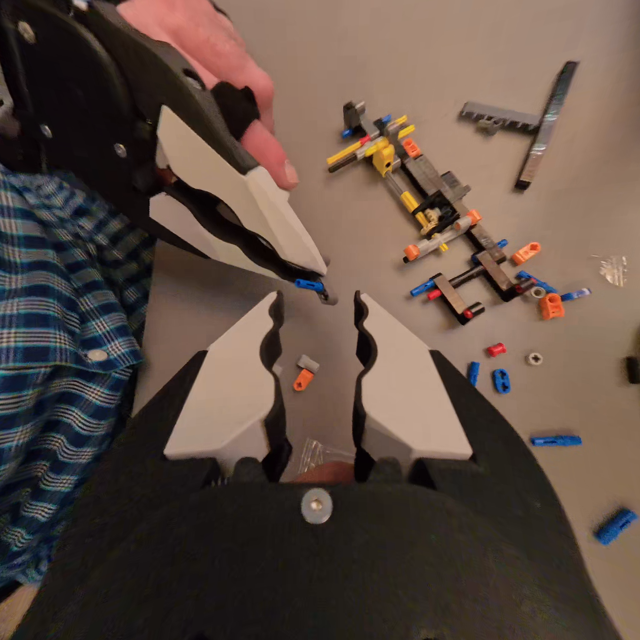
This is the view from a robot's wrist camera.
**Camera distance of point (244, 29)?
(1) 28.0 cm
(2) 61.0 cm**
1

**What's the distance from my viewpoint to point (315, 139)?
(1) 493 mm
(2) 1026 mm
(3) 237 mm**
3

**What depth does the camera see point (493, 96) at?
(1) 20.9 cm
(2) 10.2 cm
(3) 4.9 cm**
1

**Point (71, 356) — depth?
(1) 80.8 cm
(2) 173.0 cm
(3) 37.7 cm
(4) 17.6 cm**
4

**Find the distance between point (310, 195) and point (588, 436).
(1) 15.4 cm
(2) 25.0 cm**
2

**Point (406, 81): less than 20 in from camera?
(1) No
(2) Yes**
2

